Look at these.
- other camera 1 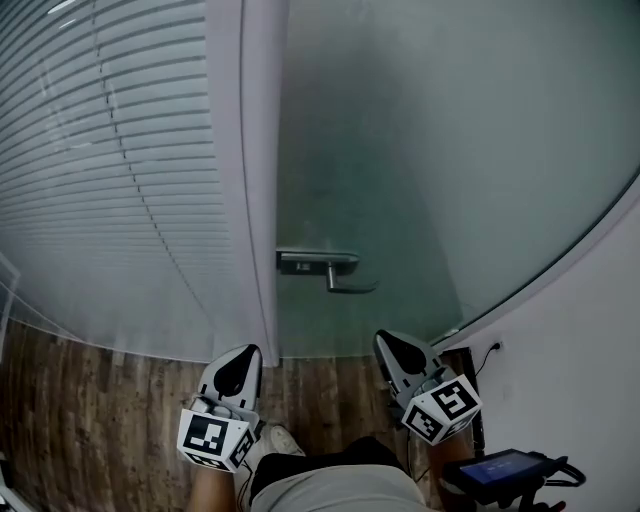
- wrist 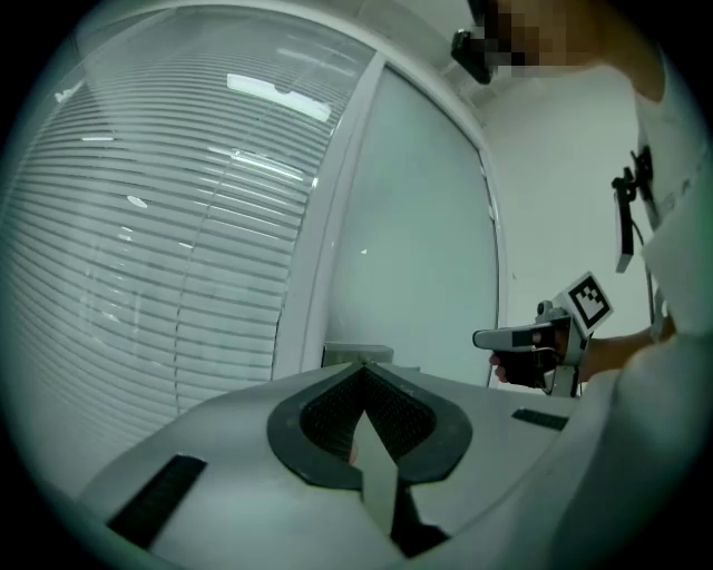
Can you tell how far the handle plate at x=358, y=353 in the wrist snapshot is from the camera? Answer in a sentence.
The handle plate at x=358, y=353 in the wrist snapshot appears at a camera distance of 12 inches.

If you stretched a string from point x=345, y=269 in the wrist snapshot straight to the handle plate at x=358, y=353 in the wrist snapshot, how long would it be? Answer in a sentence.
The estimated distance from the handle plate at x=358, y=353 in the wrist snapshot to point x=345, y=269 in the wrist snapshot is 6 inches.

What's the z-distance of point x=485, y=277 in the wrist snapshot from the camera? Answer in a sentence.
Judging by eye, point x=485, y=277 in the wrist snapshot is 24 inches from the camera.

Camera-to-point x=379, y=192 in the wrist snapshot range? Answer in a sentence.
The camera is separated from point x=379, y=192 in the wrist snapshot by 14 inches.

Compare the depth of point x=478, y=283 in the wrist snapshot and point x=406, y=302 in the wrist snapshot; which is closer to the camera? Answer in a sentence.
When point x=478, y=283 in the wrist snapshot and point x=406, y=302 in the wrist snapshot are compared by distance to the camera, the closer is point x=406, y=302 in the wrist snapshot.

